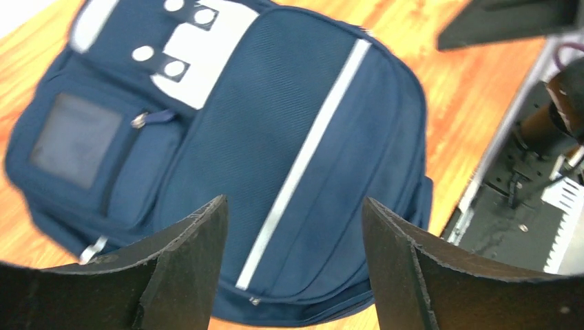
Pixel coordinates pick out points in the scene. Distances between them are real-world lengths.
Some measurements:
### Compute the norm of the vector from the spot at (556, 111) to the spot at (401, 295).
15.5 inches

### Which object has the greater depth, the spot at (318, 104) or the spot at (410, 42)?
the spot at (410, 42)

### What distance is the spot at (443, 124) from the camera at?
16.8 inches

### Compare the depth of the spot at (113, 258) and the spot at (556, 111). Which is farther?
the spot at (556, 111)

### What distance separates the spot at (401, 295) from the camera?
3.7 inches

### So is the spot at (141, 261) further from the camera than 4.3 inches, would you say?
no

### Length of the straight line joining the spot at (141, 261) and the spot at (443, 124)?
17.4 inches

